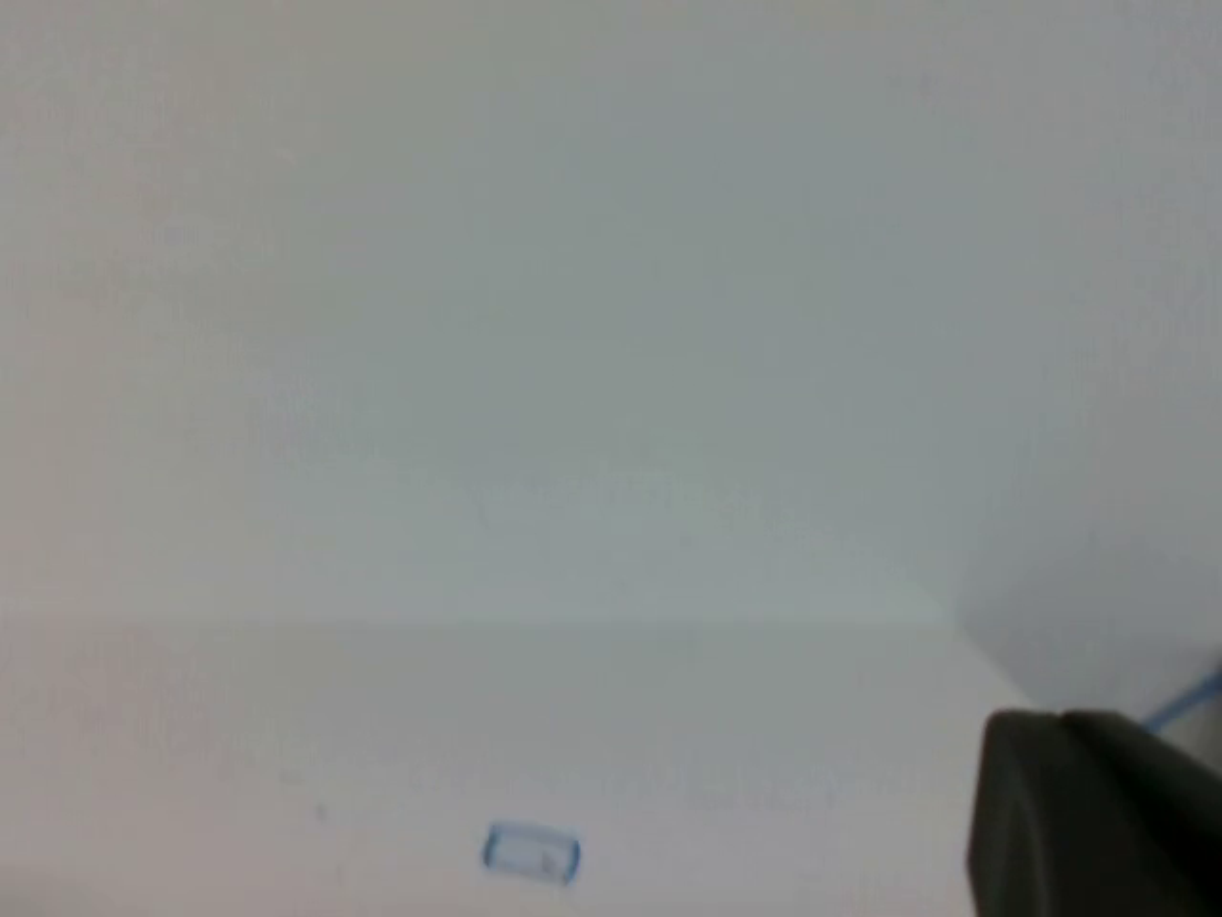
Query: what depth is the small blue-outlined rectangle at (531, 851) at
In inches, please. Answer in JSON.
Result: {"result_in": 19.4}
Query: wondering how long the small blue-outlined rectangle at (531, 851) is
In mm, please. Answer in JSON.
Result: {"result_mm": 41}
